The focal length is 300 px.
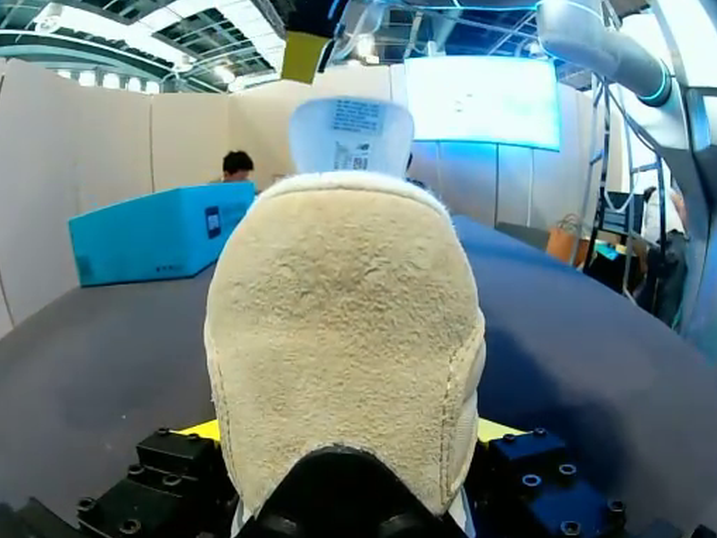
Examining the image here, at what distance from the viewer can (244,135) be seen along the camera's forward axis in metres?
2.447

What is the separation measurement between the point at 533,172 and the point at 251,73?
13.448 ft

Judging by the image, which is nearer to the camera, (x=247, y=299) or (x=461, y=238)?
(x=247, y=299)

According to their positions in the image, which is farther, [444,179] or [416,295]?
[444,179]

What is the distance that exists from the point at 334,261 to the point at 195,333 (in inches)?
9.57

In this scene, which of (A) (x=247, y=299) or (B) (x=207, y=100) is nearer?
(A) (x=247, y=299)

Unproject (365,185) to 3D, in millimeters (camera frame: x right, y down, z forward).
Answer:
(2, -19, 65)

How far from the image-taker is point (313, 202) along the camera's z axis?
0.205 feet

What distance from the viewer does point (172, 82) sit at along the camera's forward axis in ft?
10.984

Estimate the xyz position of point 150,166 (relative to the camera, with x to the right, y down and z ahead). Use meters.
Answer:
(-1.691, -0.897, 1.914)

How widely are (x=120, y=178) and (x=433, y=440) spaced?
2.538 metres

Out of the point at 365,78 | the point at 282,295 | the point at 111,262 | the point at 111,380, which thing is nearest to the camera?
the point at 282,295

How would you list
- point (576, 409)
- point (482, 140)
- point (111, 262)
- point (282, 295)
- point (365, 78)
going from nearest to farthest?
point (282, 295) < point (576, 409) < point (111, 262) < point (482, 140) < point (365, 78)

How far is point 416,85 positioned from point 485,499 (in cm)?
225.2

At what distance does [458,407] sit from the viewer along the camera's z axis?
0.060 m

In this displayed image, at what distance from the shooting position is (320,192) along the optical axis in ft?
0.207

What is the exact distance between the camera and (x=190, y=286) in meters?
0.374

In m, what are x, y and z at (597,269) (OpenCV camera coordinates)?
(1.611, -0.050, 1.534)

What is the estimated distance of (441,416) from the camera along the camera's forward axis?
0.058 m

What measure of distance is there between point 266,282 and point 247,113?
115.70 inches

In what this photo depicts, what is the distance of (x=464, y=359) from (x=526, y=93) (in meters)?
2.130

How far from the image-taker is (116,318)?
0.890ft

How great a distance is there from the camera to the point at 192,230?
411mm
